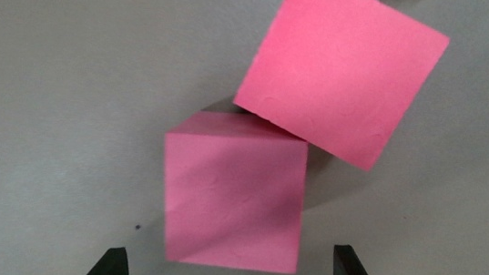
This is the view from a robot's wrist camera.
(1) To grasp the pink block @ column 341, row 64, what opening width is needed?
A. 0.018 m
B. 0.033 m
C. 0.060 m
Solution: C. 0.060 m
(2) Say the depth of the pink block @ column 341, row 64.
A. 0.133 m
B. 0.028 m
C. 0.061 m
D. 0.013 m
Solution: A. 0.133 m
